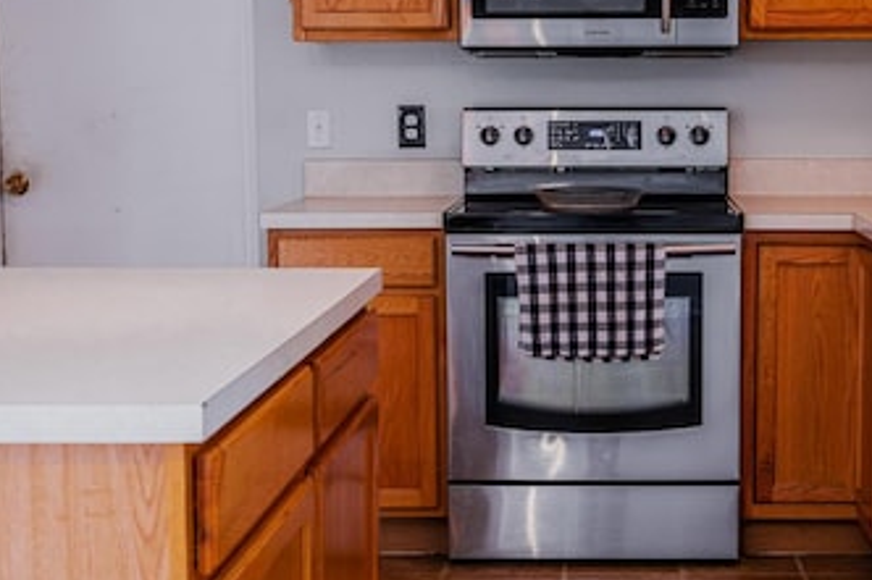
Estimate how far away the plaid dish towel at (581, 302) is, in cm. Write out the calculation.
Edges: (516, 300), (667, 300)
Real size ~ 37.3 cm
Size in the image = 667 - 516 = 151 px
Focal length ~ 1520 px
Distance from the camera = focal length * real size / size in the image = 1520 * 37.3 / 151 = 375.5 cm
